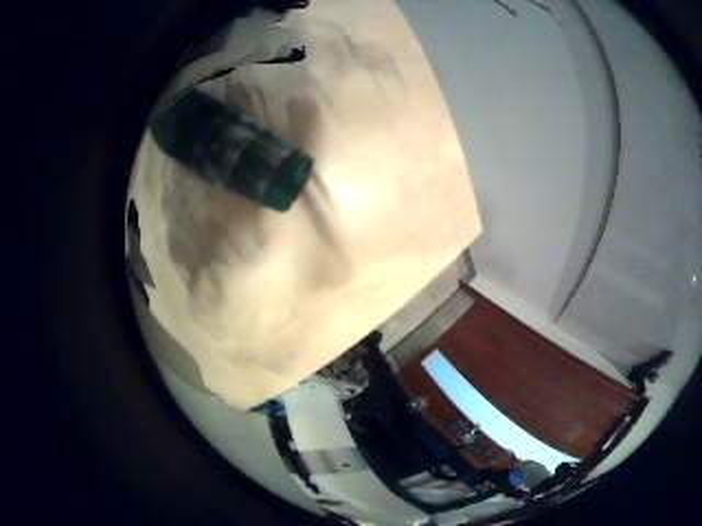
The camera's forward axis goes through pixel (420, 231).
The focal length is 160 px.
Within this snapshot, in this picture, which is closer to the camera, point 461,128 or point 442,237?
point 442,237

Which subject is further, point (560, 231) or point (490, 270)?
point (490, 270)

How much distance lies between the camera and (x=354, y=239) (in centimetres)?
11.3

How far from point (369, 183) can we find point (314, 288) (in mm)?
87

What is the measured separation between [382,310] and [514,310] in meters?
1.287

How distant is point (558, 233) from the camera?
0.544 metres

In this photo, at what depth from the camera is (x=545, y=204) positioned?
0.532 meters

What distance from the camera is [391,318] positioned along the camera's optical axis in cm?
114.9

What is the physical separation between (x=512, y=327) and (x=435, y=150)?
136.8 centimetres

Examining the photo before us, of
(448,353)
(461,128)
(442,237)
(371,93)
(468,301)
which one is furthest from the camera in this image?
(468,301)

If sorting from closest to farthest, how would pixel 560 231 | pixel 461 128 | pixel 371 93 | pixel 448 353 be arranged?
pixel 371 93 < pixel 560 231 < pixel 461 128 < pixel 448 353

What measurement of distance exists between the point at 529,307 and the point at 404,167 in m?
1.358

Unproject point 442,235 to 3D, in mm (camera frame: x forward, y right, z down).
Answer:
(161, 20, 4)

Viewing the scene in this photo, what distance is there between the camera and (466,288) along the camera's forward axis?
4.727 ft

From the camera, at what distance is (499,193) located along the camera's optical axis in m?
0.696

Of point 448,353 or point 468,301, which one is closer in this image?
point 448,353

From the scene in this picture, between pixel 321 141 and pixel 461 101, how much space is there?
667mm

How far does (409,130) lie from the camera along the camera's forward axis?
109 mm

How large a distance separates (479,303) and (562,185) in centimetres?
117.1

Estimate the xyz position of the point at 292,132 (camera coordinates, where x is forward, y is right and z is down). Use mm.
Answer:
(69, -74, -57)

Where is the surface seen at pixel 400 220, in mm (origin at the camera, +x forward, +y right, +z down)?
(129, -17, -9)

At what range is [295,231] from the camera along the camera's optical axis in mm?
88

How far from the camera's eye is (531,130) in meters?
0.404
